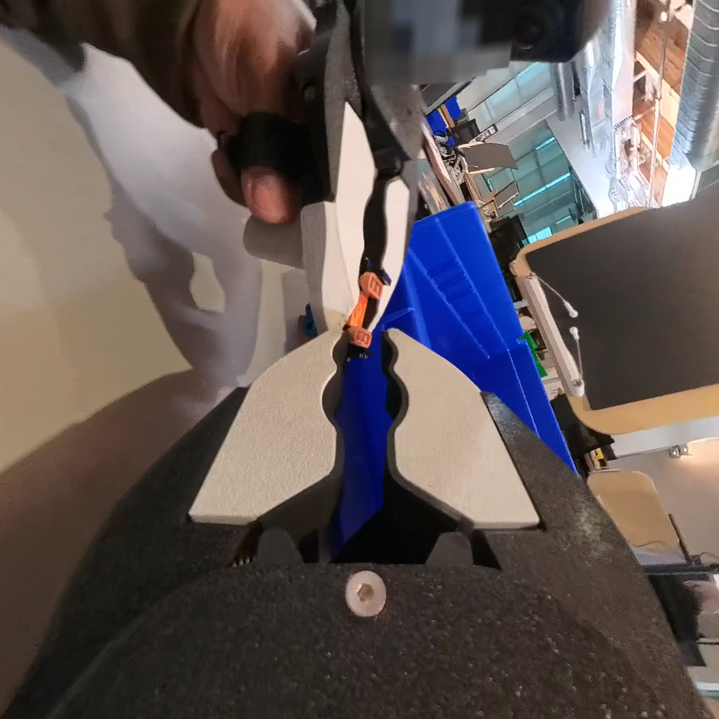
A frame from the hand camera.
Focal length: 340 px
the spot at pixel <98, 248> depth estimate (cm): 17
Euclidean distance the spot at pixel <138, 237> to the spot at pixel <172, 675> (cm): 21
the spot at pixel <52, 26> z distance from camera (cm): 19
the spot at pixel <550, 530> depth estimate (cm): 6
proximity winner the spot at pixel <138, 237> vs the spot at pixel <172, 675>: spot at pixel <172, 675>
lens-to-spot at pixel <369, 131> distance (cm): 15
the spot at pixel <688, 657> depth from viewpoint (cm): 430
